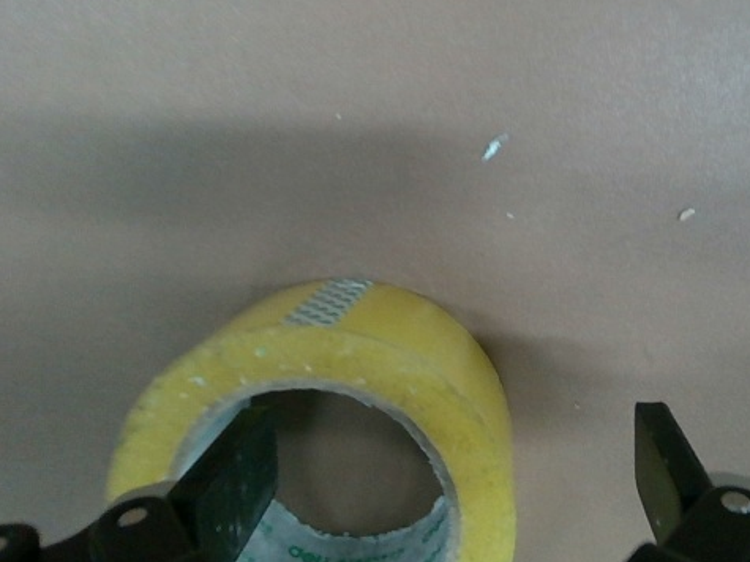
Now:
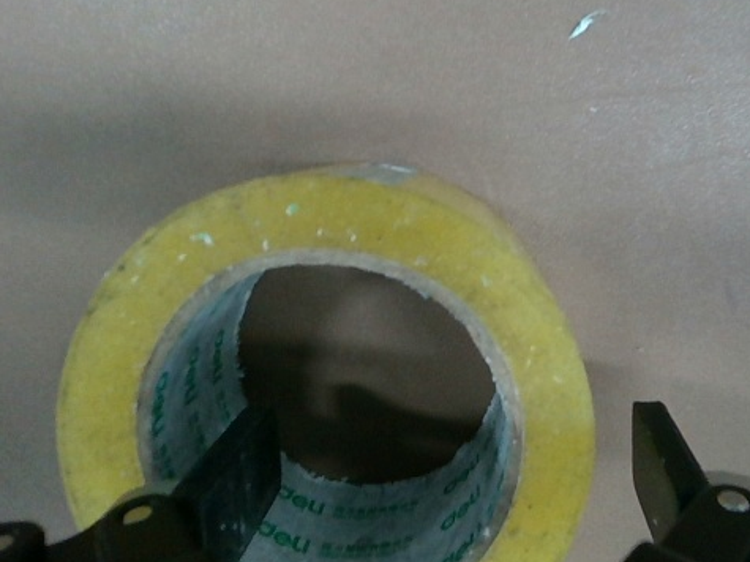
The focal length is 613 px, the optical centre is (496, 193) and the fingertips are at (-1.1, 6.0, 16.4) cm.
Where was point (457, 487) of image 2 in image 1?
[431, 536]
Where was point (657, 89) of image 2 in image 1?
[562, 191]
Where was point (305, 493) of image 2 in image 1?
[313, 549]
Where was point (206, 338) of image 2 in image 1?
[209, 443]
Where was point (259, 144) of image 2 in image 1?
[244, 274]
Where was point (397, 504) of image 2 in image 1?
[387, 553]
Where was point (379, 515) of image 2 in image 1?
out of view
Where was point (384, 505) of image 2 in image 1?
[377, 555]
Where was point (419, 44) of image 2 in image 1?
[360, 180]
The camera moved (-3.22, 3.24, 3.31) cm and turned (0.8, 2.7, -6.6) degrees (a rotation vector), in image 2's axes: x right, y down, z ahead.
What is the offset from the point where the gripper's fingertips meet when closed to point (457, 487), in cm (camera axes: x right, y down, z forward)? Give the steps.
Same point in image 1: (431, 536)
Lens distortion: small
With the camera's turn undone = (431, 536) rotated by (-0.8, -2.7, 6.6) degrees = (361, 538)
Parallax in x = 361 − 457 = -96 px
Pixels from centre = 361 − 496 = -135 px
Depth = (focal length × move right − pixels from centre × move ahead) / parallax = (613 × (-3.22) − (-135) × 3.31) / (-96) = (-1973.86 − (-446.85)) / (-96) = -1527.01 / (-96) = 15.9 cm
Right of the camera = (x − centre x) × depth / focal length = (457 − 496) × 15.9 / 613 = -1.0 cm
Down from the camera = (y − centre y) × depth / focal length = (487 − 193) × 15.9 / 613 = 7.6 cm
Offset = (right, down, depth) − fingertips = (-1.0, 7.6, 15.9) − (-1.1, 6.0, 16.4) = (0.1, 1.6, -0.5) cm
Between the fingers? maybe
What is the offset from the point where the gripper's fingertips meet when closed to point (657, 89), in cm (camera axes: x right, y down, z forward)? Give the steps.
Same point in image 1: (562, 191)
Lens distortion: small
With the camera's turn undone = (562, 191) rotated by (-0.8, -2.7, 6.6) degrees = (532, 205)
Parallax in x = 532 − 657 = -125 px
Pixels from centre = 532 − 496 = 36 px
Depth = (focal length × move right − pixels from centre × move ahead) / parallax = (613 × (-3.22) − 36 × 3.31) / (-125) = (-1973.86 − 119.16) / (-125) = -2093.02 / (-125) = 16.7 cm
Right of the camera = (x − centre x) × depth / focal length = (657 − 496) × 16.7 / 613 = 4.4 cm
Down from the camera = (y − centre y) × depth / focal length = (89 − 193) × 16.7 / 613 = -2.8 cm
Offset = (right, down, depth) − fingertips = (4.4, -2.8, 16.7) − (-1.1, 6.0, 16.4) = (5.5, -8.8, 0.3) cm
Between the fingers? no
